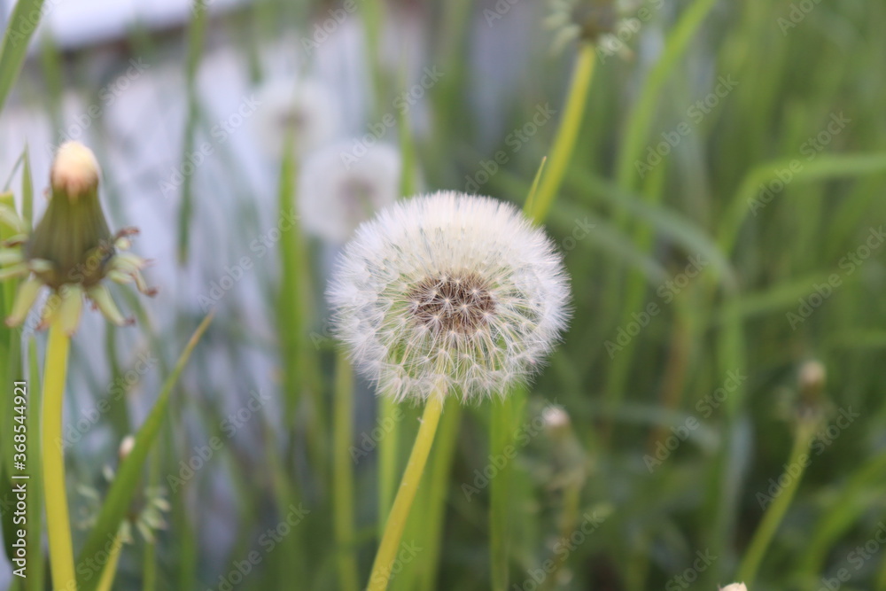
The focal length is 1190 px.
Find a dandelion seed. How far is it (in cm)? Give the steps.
Position in the image: (449, 298)
Opposite edges: (332, 303), (568, 291)
Size in the image = sqrt((568 - 332)^2 + (303 - 291)^2) = 236 px
True size ≈ 4.5 cm
Distance from the camera = focal length * true size / size in the image = 1190 * 4.5 / 236 = 22.7 cm
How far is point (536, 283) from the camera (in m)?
0.231
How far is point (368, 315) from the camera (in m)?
0.233
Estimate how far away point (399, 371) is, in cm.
22.5
